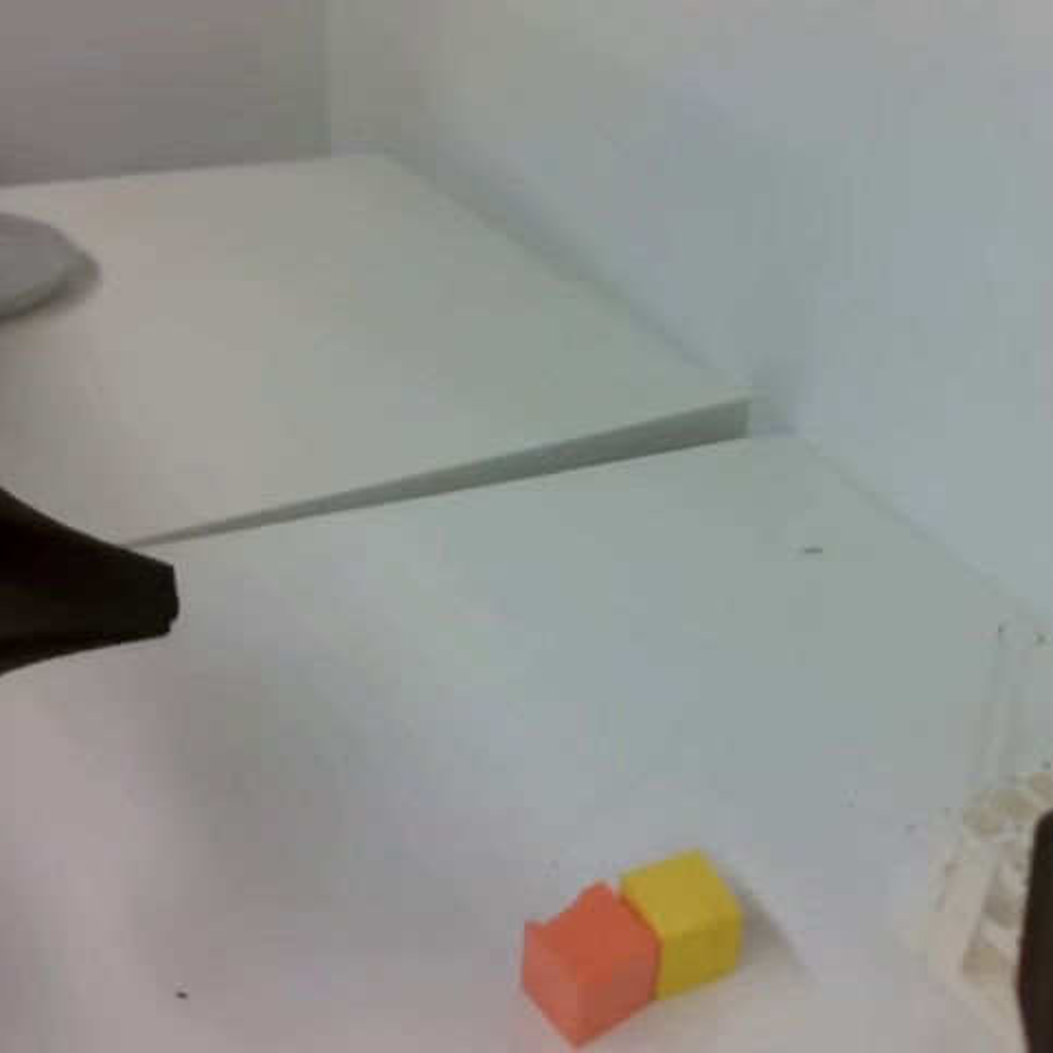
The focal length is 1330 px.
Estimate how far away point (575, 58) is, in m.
1.048
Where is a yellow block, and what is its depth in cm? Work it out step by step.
Position in the image: (685, 900)
Endpoints: (667, 860), (708, 980)
Apparent span = √((708 − 667)² + (980 − 860)²) = 127 px
True span ≈ 4.4 cm
Distance = focal length × true span / apparent span = 1330 × 4.4 / 127 = 46.1 cm
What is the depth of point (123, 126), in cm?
140.8
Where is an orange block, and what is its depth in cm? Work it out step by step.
Position in the image: (591, 959)
Endpoints: (534, 1000), (645, 925)
Apparent span = √((645 − 534)² + (1000 − 925)²) = 134 px
True span ≈ 4.7 cm
Distance = focal length × true span / apparent span = 1330 × 4.7 / 134 = 46.6 cm
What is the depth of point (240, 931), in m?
0.484
